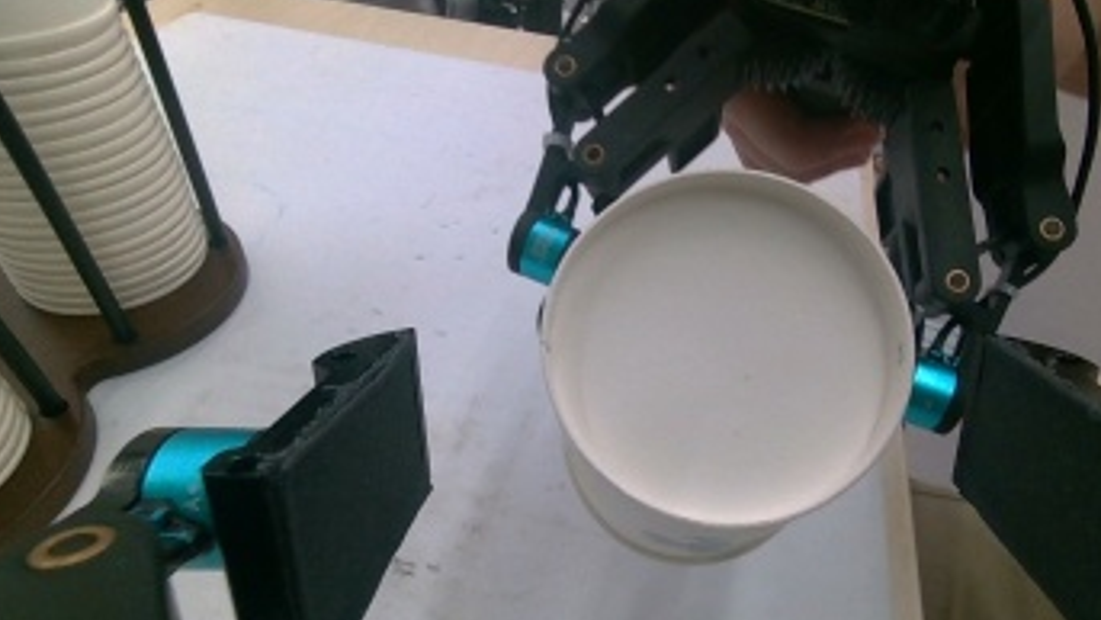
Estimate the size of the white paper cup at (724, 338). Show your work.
True span ≈ 5.5 cm
Opposite edges: (683, 178), (775, 533)
Span in pixels = √((775 − 683)² + (533 − 178)²) = 367 px
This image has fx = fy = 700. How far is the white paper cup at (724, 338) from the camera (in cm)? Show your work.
Distance from the camera = focal length × true span ÷ span in pixels = 700 × 5.5 ÷ 367 = 10.5 cm
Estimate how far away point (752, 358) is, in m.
0.106
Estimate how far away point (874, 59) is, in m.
0.147
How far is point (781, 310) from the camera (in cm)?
10.7
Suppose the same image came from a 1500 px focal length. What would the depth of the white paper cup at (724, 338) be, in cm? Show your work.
Distance from the camera = focal length × true span ÷ span in pixels = 1500 × 5.5 ÷ 367 = 22.5 cm
